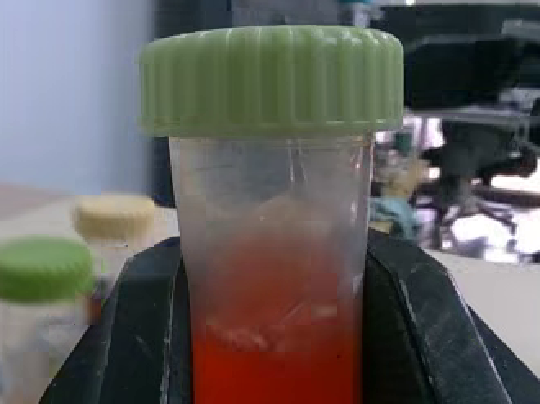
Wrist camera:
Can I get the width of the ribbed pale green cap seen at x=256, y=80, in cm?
1.2 centimetres
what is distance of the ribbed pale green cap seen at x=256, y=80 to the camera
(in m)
0.072 metres
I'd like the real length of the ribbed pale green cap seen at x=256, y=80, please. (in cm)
3.2 centimetres
